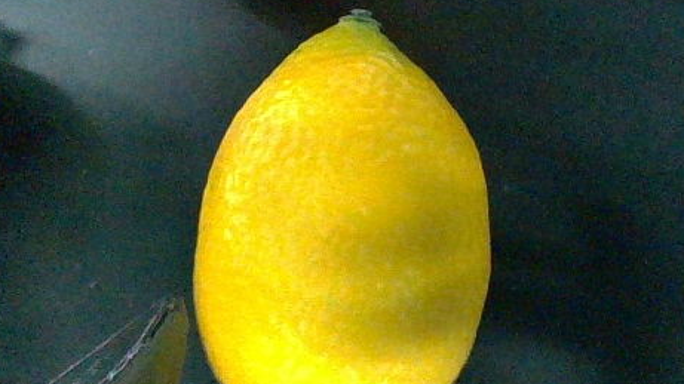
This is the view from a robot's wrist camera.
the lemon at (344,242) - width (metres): 0.07
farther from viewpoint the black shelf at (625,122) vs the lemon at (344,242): black shelf
